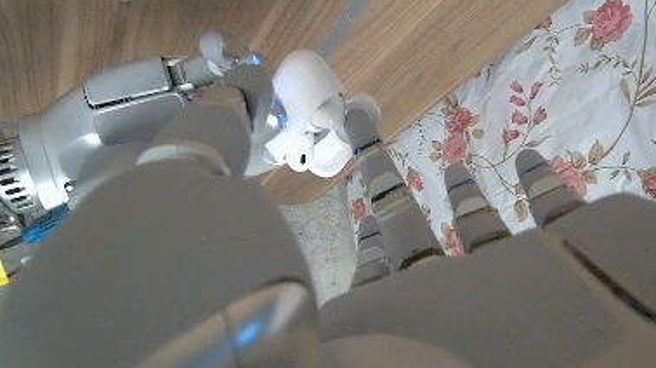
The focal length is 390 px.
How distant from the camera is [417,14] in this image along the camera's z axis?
45.9 cm

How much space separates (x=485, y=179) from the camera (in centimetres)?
61.0

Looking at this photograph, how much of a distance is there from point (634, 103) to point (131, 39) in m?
0.586

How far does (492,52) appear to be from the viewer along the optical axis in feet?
1.800

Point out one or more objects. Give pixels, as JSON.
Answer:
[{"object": "case", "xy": [304, 127]}]

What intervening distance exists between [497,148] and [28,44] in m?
0.604

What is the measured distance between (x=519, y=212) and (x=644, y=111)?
20.5 centimetres

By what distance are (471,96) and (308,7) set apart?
0.338m

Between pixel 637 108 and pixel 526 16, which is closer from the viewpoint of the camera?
pixel 637 108

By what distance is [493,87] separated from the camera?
23.22 inches

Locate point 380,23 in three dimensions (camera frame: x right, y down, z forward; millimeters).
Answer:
(67, -184, 465)

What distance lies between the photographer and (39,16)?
0.397 m

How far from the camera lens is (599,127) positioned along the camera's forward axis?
458mm

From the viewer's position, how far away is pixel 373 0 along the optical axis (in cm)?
43.1

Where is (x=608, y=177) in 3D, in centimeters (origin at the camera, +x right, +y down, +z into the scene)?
(35.9, -0.7, 45.3)

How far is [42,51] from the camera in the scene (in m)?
0.435
